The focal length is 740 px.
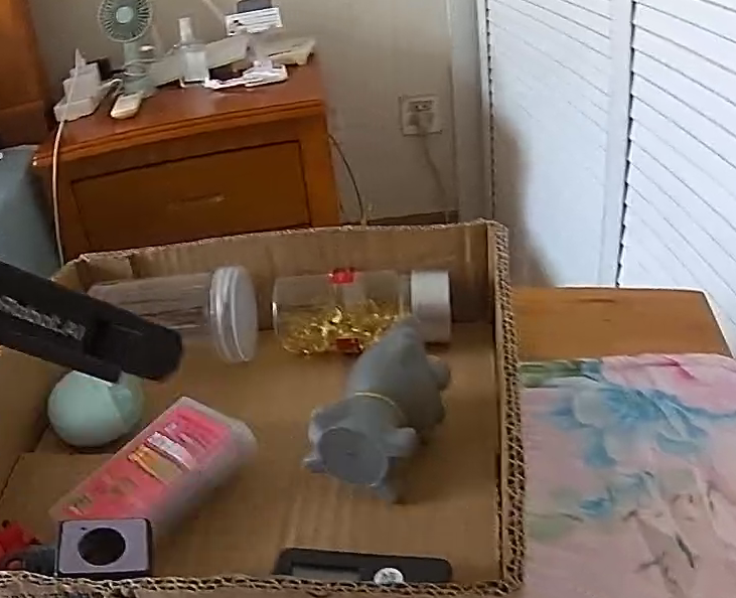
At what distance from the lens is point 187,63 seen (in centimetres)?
128.5

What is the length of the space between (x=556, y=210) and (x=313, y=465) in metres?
0.912

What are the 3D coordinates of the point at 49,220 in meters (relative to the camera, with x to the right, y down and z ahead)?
(-0.530, -0.147, 1.185)

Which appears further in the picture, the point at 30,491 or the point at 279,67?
the point at 279,67

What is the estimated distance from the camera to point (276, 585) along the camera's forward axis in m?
0.198

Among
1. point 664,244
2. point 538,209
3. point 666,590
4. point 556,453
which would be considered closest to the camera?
point 666,590

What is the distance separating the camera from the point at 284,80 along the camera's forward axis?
48.78 inches

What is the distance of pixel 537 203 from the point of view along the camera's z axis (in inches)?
49.39

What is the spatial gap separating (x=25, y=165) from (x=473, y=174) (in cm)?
92.0

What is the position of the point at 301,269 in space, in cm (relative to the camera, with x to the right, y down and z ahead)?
(-3.7, -1.7, 41.6)

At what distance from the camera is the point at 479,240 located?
0.404 metres

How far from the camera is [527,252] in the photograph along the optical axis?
1.362 metres

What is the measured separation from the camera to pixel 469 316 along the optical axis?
0.419 meters

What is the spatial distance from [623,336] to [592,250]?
579 mm

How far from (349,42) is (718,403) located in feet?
4.185

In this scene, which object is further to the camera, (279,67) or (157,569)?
(279,67)

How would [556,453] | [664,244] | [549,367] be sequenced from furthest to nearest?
[664,244], [549,367], [556,453]

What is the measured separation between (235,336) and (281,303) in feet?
0.099

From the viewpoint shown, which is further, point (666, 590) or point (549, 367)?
point (549, 367)

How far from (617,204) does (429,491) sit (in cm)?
58.2

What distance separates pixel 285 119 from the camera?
1.135 m

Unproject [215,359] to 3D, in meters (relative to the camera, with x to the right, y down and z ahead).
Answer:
(-0.085, 0.033, 0.414)

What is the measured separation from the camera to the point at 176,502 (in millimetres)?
300
